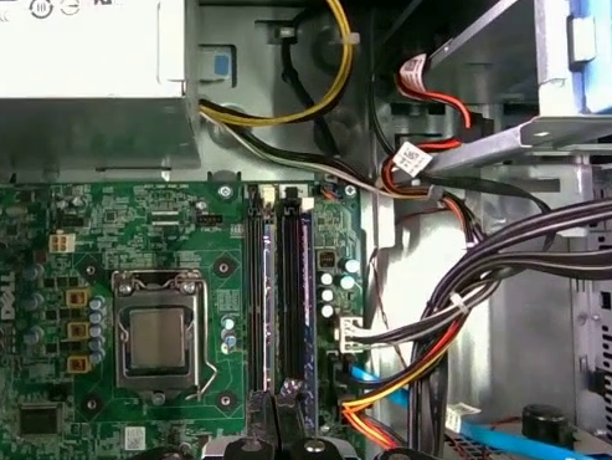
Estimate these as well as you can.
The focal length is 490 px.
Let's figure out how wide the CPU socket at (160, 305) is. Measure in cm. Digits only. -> 5
